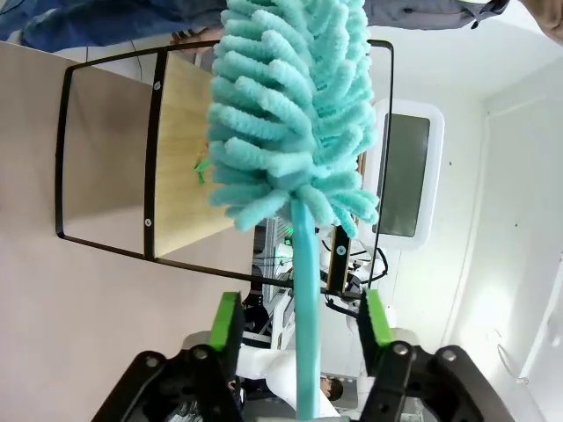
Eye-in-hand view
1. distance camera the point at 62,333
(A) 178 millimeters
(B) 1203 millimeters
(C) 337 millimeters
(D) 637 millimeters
(C)
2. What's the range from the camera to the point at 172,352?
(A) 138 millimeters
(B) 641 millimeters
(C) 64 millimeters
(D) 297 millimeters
(B)
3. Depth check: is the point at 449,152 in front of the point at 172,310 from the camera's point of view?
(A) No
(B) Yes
(A)
